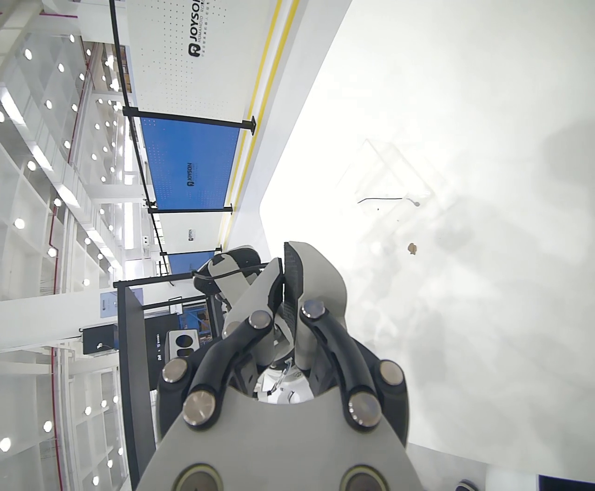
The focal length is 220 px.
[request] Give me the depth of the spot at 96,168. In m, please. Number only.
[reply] 4.25
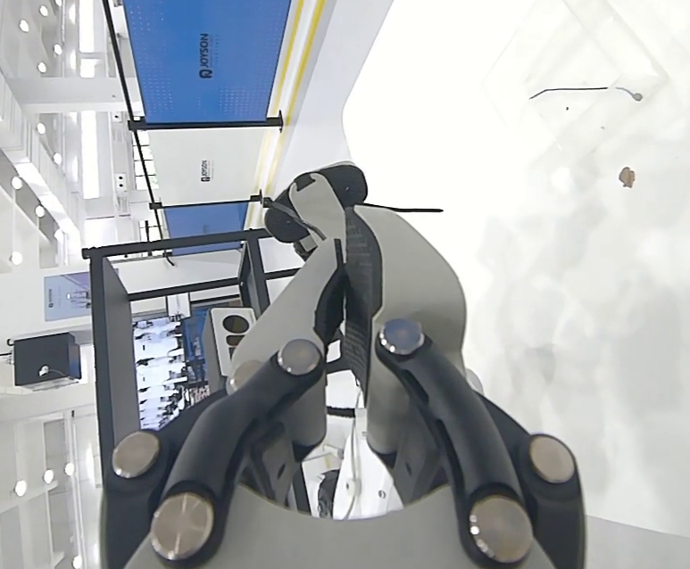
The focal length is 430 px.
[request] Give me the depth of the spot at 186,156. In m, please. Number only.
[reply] 2.99
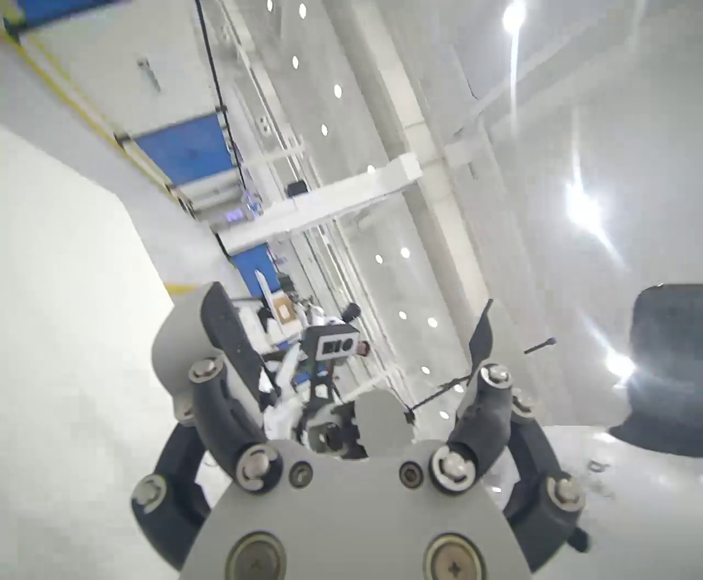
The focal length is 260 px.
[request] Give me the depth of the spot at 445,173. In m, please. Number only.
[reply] 4.83
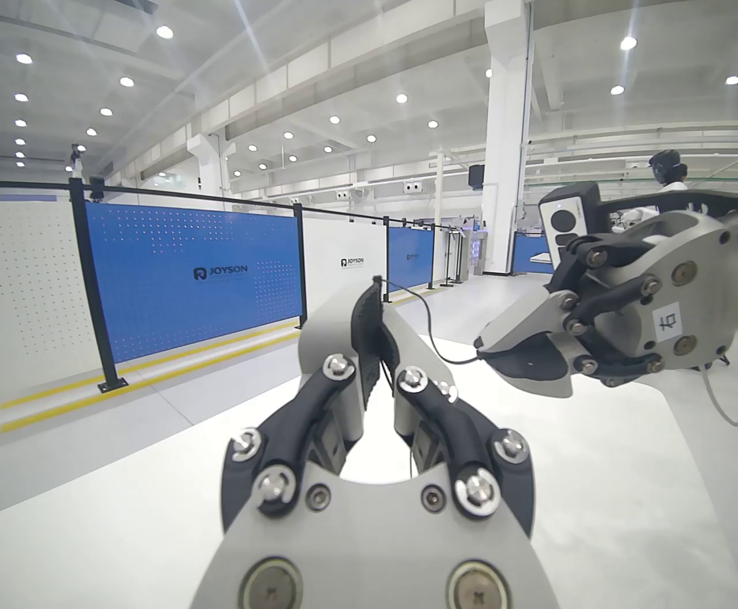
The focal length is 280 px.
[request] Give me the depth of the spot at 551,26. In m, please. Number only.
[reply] 3.40
